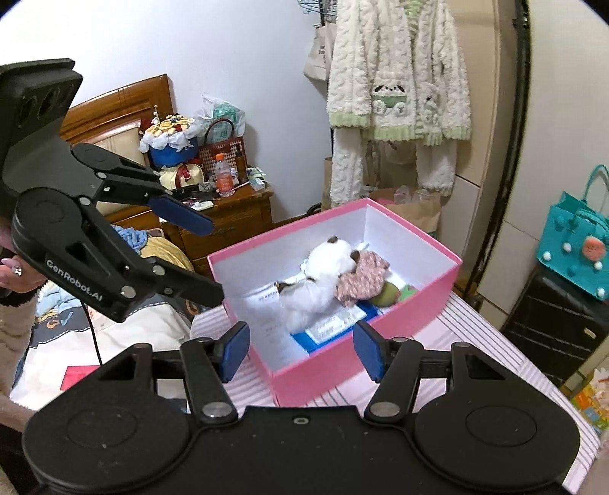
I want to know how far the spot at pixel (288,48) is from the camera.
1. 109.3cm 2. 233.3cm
1
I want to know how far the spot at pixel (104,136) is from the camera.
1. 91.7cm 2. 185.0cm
1
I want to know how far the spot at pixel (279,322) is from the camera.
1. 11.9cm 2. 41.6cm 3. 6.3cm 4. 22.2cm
2
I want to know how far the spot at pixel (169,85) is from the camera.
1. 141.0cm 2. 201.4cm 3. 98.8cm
3
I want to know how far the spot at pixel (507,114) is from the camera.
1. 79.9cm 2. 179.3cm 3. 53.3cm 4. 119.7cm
1
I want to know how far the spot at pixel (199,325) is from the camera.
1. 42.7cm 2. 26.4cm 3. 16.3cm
1
